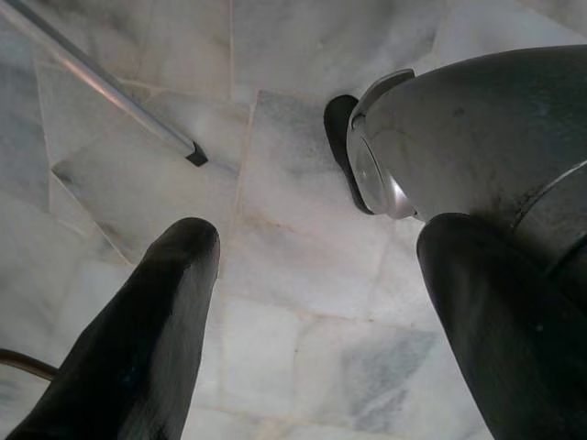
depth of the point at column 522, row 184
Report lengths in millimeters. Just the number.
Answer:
87
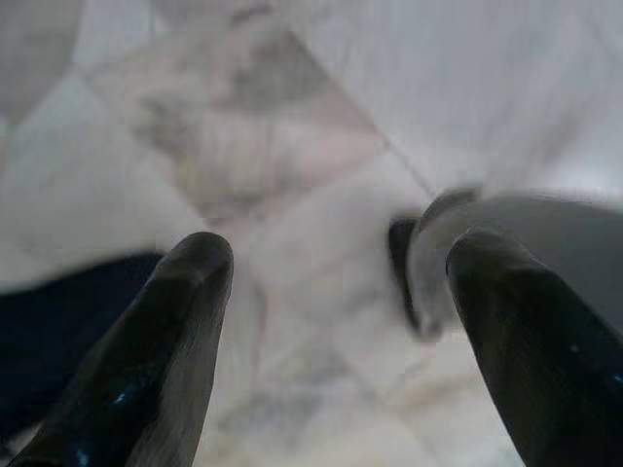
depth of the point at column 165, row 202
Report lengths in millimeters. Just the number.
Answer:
632
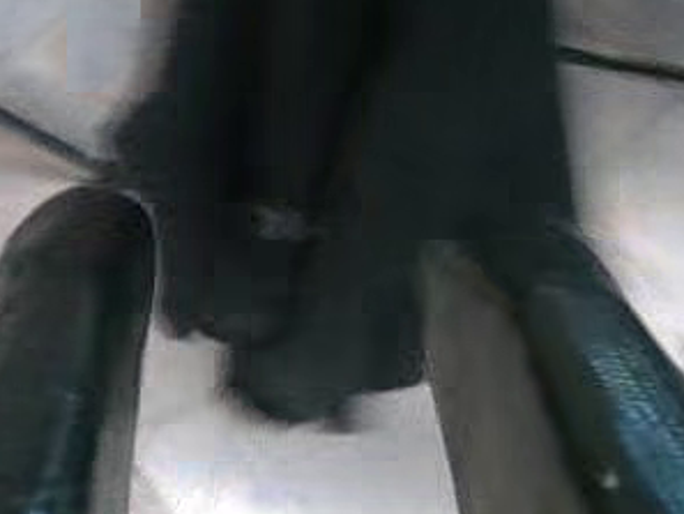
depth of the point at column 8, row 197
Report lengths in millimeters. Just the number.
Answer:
853
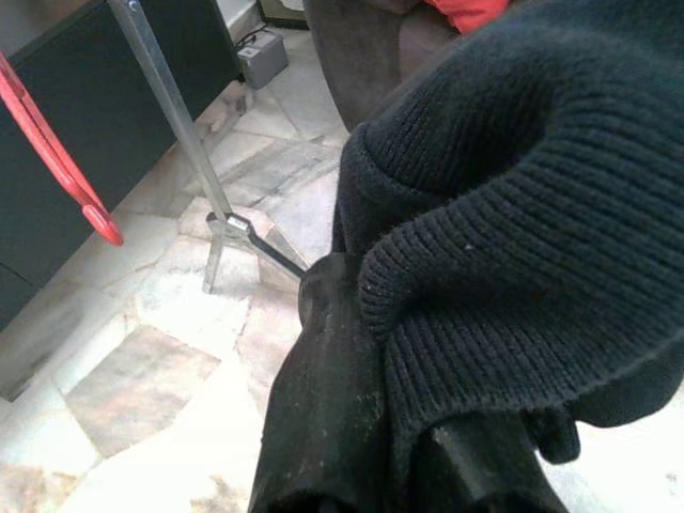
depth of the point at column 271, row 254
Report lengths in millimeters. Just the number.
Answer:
759
